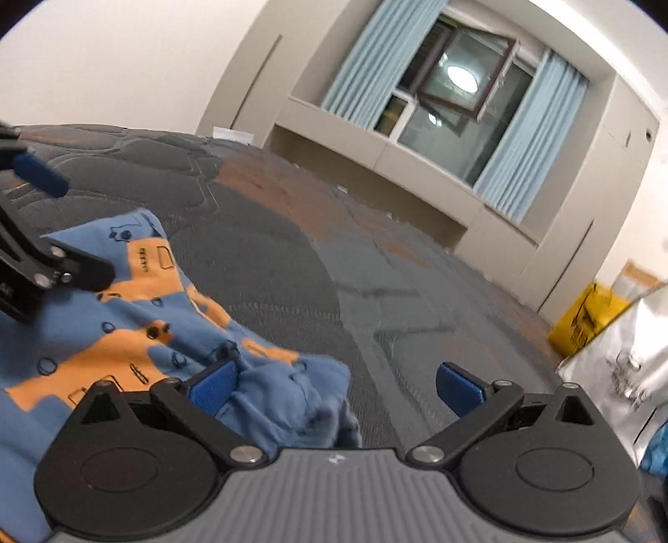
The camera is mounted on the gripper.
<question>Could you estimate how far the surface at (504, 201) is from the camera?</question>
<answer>2.0 metres.</answer>
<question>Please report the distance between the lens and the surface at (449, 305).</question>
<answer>0.5 metres.</answer>
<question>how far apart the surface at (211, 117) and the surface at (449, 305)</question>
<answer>1.9 metres.</answer>
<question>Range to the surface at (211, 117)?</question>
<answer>1.7 metres.</answer>
